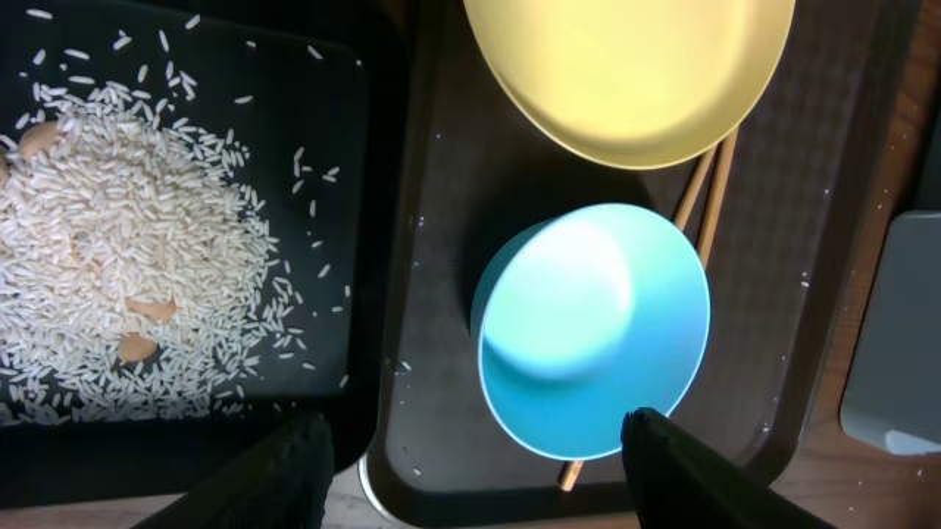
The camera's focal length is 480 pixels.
Is the gap between the fingertips and the black tray at x=328, y=108 smaller than 30 centimetres?
A: Yes B: No
Answer: A
is it lined up with the light blue bowl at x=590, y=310 within 4 centimetres or not
A: No B: Yes
Answer: A
How far should the end effector advance along its axis to be level with the light blue bowl?
A: 15 centimetres B: 9 centimetres
Answer: A
